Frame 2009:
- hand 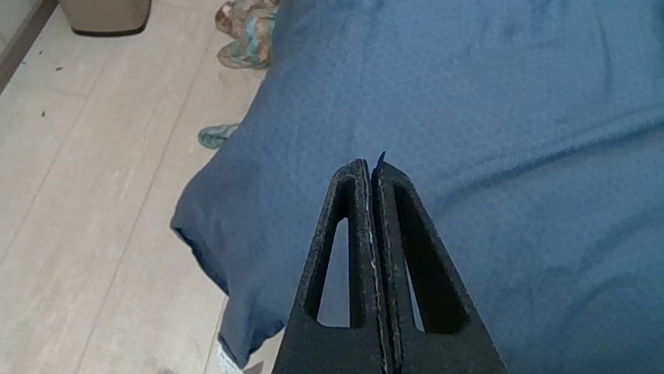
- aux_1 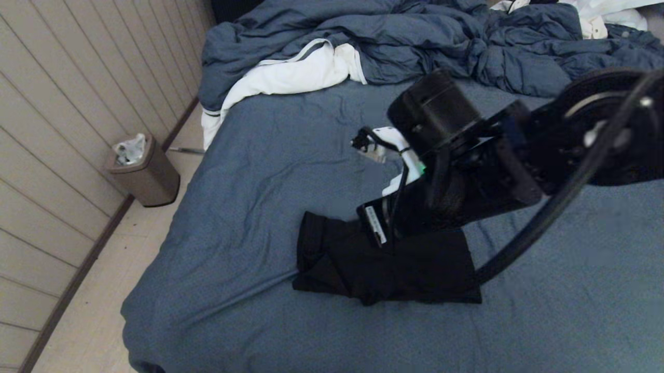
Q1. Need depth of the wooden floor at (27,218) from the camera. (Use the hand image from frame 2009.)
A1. Roughly 986 mm.

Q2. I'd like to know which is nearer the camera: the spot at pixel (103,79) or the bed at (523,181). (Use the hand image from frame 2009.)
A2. It's the bed at (523,181).

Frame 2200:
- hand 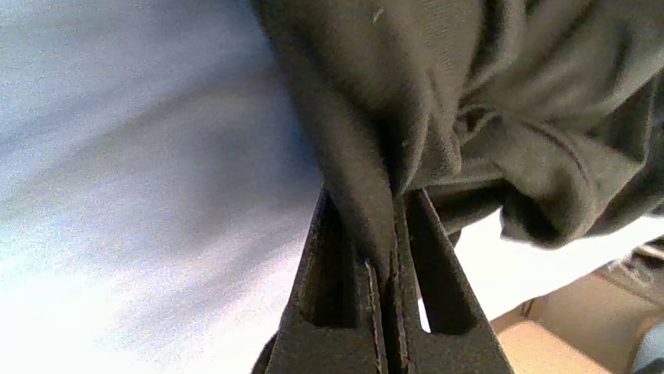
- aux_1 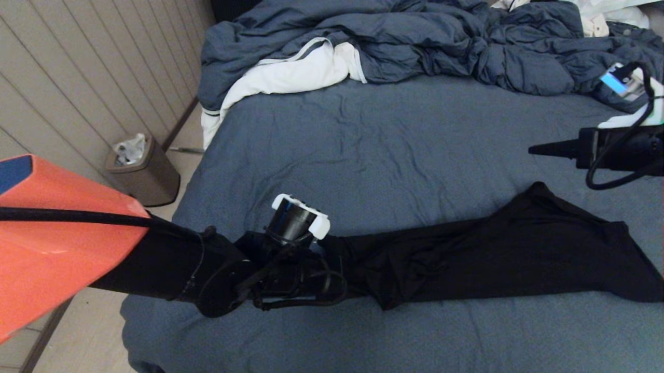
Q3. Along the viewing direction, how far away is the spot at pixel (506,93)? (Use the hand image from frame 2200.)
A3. The camera is 171 mm from the spot at pixel (506,93).

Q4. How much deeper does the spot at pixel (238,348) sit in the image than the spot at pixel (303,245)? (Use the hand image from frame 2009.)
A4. Roughly 133 mm.

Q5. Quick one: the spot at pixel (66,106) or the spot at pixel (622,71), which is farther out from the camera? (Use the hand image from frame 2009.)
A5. The more distant is the spot at pixel (66,106).

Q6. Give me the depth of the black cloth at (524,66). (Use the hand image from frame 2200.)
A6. That's 170 mm.

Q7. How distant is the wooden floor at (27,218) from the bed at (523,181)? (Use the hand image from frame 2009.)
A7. They're about 989 mm apart.

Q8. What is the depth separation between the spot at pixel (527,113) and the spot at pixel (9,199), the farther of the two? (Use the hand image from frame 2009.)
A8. 634 mm farther.

